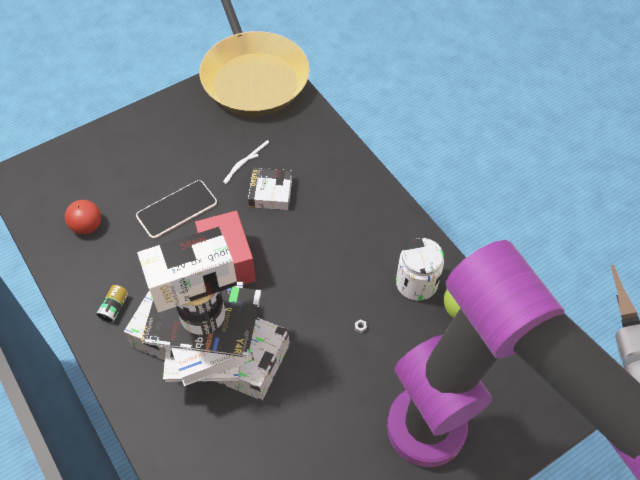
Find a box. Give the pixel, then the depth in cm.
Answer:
(270, 188), 150.3 cm

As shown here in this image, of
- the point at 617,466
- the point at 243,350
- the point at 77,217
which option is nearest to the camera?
the point at 243,350

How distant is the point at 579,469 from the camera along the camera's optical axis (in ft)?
6.934

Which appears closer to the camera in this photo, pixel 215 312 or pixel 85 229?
pixel 215 312

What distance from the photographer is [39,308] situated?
2375 millimetres

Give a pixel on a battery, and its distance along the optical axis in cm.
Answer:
[112,303], 136.1 cm

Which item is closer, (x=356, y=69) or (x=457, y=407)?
(x=457, y=407)

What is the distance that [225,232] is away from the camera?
1381 mm

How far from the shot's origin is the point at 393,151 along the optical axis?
2.721m

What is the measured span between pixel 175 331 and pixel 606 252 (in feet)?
5.679

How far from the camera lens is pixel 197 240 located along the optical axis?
43.63 inches

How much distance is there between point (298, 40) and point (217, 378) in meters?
2.053

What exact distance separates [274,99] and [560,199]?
1.336m

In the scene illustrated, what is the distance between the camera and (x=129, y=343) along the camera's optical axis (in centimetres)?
133.8

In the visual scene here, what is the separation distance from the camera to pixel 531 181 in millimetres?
2652

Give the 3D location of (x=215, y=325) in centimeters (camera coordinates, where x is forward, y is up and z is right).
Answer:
(121.9, -13.7, -16.8)

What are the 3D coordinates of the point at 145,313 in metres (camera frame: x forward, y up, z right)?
(1.316, -0.128, -0.303)

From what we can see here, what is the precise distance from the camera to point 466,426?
1.240 metres

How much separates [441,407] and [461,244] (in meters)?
1.508
